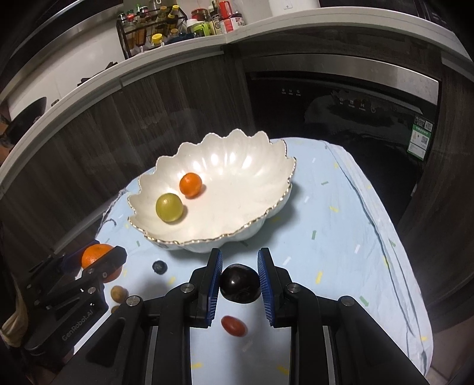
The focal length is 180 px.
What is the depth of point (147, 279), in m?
0.23
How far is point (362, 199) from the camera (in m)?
0.24
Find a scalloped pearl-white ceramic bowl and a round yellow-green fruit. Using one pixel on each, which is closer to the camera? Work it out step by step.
Scalloped pearl-white ceramic bowl: pixel (246, 174), depth ≈ 35.0 cm
Round yellow-green fruit: pixel (168, 207), depth ≈ 27.8 cm
Compare the depths: 27.8 < 35.0
Closer: round yellow-green fruit
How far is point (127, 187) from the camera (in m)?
0.43
